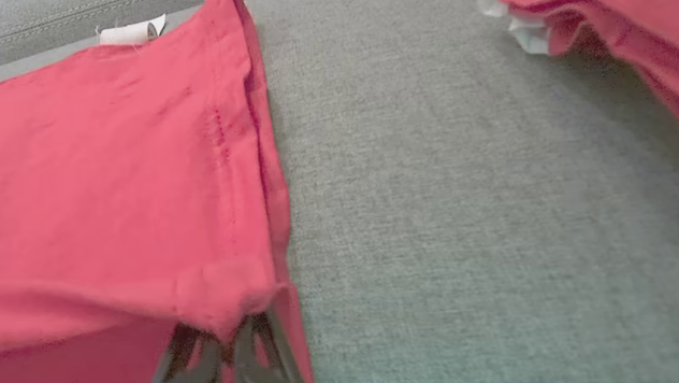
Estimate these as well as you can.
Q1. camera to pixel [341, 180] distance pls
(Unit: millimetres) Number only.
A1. 177

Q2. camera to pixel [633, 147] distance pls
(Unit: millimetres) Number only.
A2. 177

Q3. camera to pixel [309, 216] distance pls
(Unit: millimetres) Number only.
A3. 167

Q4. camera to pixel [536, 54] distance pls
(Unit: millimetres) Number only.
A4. 215

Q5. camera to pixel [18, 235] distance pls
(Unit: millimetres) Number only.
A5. 167

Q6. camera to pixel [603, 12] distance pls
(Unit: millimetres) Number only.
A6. 158

